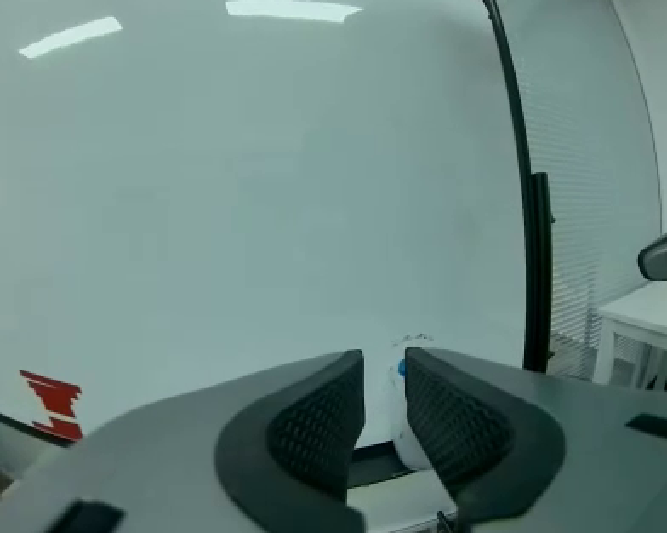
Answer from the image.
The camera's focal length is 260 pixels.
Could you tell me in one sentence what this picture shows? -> A gripper with two dark, textured fingers is in front of a large, glossy white board with a dark frame, with a white table off to the right.
Tell me the distance from the viewpoint to the point at (407,445). Roughly is fine. Tell me briefly. -> The camera is 0.25 metres from the point at (407,445).
What depth does the camera see the spot at pixel (387,26) at? Roughly is fine. Tell me briefly. -> 0.22 metres.
What is the depth value of the spot at pixel (553,334)? Roughly is fine. Tell me briefly. -> 0.54 metres, roughly.
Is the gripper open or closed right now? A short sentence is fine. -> The gripper is open, with a gap between its two fingers.
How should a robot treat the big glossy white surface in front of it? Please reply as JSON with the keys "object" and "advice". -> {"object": "glossy white board", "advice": "Move slowly near it and avoid pressing or scraping the gripper fingers against it, so the smooth surface isn't scratched."}
